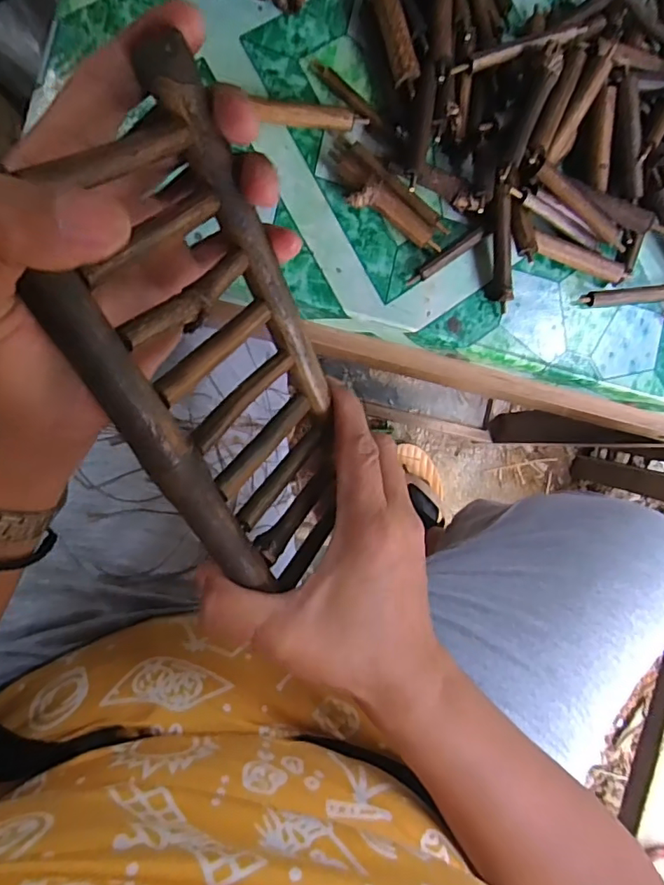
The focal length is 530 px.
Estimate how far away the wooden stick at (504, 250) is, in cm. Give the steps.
Edge pixels: (501, 174), (503, 312)
Physical span ≈ 7.8 cm
Apparent span = √((503 - 501)² + (312 - 174)²) = 138 px
Distance = focal length · physical span / apparent span = 530 · 7.8 / 138 = 30.0 cm
